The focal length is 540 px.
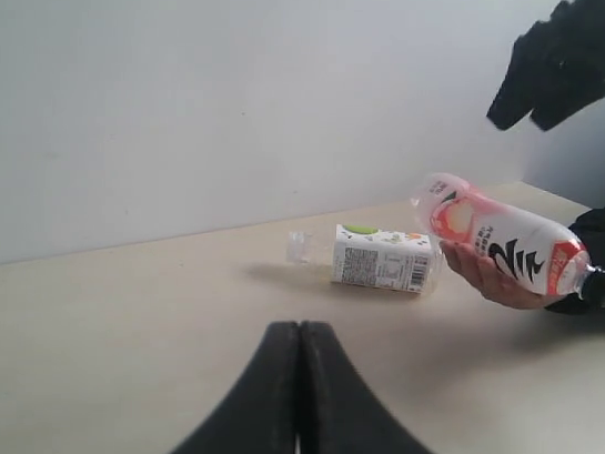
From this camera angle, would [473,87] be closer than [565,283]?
No

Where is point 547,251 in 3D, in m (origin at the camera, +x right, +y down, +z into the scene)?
(0.191, 0.019, 0.431)

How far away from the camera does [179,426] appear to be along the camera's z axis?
1.398 feet

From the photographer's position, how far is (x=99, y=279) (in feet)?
2.02

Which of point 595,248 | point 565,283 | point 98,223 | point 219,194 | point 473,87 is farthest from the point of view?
point 473,87

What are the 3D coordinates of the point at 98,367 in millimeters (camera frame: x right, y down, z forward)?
(-177, 122, 479)

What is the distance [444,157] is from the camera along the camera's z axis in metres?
0.95

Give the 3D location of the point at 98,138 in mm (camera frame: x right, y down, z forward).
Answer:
(-234, -102, 627)

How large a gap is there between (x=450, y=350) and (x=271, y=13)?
0.45 m

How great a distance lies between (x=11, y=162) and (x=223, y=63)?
264 mm

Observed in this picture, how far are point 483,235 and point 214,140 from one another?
1.221 ft

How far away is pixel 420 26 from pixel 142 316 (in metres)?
0.56

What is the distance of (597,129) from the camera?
1157 millimetres

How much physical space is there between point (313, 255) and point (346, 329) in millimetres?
166

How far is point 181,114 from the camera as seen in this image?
667 mm

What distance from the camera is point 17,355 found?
1.590 feet

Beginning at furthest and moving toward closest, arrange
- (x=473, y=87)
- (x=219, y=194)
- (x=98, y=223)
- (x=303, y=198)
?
1. (x=473, y=87)
2. (x=303, y=198)
3. (x=219, y=194)
4. (x=98, y=223)

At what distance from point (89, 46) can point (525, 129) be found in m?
0.79

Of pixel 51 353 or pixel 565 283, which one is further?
pixel 51 353

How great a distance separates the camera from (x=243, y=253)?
704 mm

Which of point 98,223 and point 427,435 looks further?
point 98,223

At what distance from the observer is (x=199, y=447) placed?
71mm

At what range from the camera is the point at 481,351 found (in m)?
0.55
